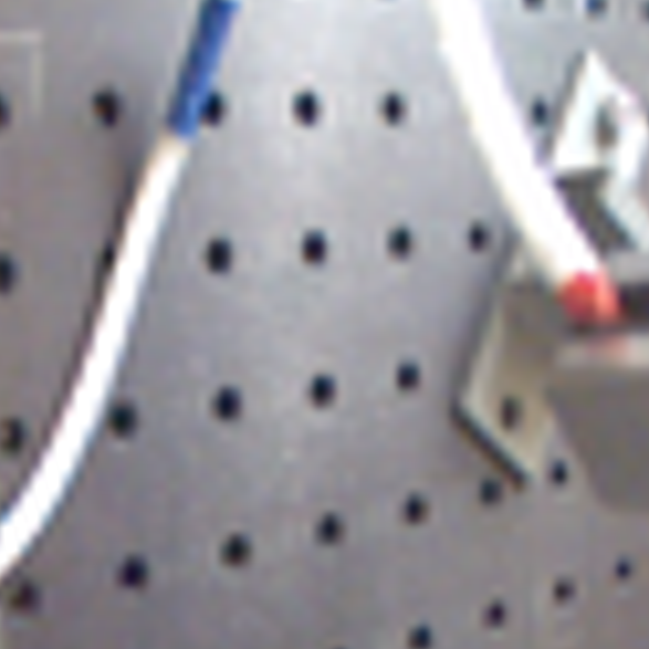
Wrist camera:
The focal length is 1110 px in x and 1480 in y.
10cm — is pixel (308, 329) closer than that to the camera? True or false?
False.
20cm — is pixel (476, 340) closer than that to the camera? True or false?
False.
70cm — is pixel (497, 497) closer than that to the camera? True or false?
True.
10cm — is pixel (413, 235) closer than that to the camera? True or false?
False.
